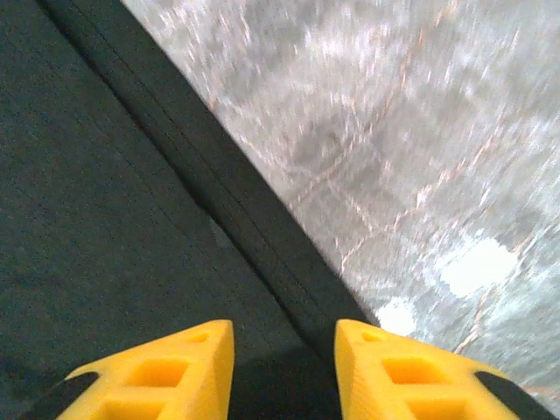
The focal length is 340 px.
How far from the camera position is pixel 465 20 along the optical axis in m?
0.112

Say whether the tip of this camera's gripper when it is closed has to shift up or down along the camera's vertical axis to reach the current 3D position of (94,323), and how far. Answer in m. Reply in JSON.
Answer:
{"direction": "down", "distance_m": 0.021}

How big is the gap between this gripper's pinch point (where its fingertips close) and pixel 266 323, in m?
0.055

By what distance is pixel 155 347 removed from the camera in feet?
0.241

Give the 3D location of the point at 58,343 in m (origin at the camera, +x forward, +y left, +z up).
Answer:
(0.169, 0.113, -0.068)

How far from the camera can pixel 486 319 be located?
13.0 centimetres

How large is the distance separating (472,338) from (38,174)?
0.197 metres

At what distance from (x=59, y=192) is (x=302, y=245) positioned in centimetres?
11.1

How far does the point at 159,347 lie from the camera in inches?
2.90

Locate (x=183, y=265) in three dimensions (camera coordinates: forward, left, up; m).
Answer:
(0.149, 0.044, -0.025)

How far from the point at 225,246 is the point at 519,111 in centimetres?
11.9

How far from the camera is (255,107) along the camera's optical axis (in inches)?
5.13

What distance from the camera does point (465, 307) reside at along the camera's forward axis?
131mm

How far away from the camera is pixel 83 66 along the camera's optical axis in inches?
5.47

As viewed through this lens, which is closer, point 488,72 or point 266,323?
point 488,72

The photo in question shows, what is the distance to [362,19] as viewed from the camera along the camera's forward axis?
118 mm

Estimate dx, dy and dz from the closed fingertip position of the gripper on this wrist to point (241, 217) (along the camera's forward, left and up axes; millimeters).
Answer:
(46, 18, 31)

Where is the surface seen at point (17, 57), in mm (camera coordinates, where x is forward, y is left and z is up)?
(144, 112, 63)

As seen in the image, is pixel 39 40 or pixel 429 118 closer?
pixel 429 118

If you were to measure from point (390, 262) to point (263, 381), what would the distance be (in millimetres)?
77

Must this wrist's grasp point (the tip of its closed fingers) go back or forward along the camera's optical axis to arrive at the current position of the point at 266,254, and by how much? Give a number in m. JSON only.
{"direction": "forward", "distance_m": 0.047}

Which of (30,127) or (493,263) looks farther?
(30,127)

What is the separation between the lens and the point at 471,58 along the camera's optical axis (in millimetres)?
114

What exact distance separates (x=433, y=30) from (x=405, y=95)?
0.023m

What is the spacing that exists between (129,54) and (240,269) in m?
0.097
